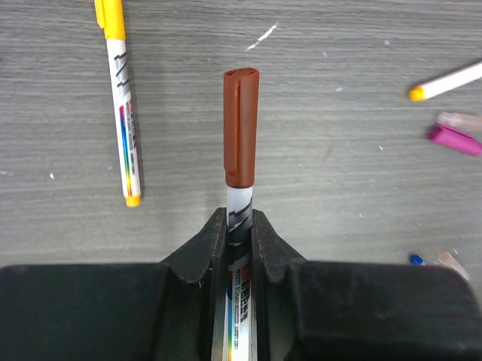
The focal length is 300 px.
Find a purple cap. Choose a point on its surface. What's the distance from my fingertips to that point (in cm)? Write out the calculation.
Where the fingertips would meet: pixel (236, 215), depth ≈ 14.9 cm
Purple cap: pixel (446, 135), depth ≈ 20.5 cm
Ahead = object depth - fingertip depth = 20.5 - 14.9 = 5.6 cm
Right of the fingertips ≈ 14.6 cm
Down from the fingertips ≈ -5.0 cm
Straight-line distance = sqrt(ahead^2 + right^2 + down^2) = sqrt(5.6^2 + 14.6^2 + (-5.0)^2) = 16.4 cm
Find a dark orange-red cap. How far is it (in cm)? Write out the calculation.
Position in the image: (242, 82)
Edge pixels: (241, 68), (241, 187)
Span in pixels = 187 - 68 = 119 px
Physical span ≈ 4.2 cm
Distance from the camera = focal length * physical span / span in pixels = 300 * 4.2 / 119 = 10.6 cm
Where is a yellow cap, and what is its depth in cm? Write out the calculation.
Position in the image: (109, 13)
Edge pixels: (97, 21), (123, 18)
Span in pixels = sqrt((123 - 97)^2 + (21 - 18)^2) = 26 px
Physical span ≈ 1.4 cm
Distance from the camera = focal length * physical span / span in pixels = 300 * 1.4 / 26 = 16.2 cm
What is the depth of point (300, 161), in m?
0.21
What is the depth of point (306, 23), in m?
0.18
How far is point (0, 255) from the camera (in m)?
0.20
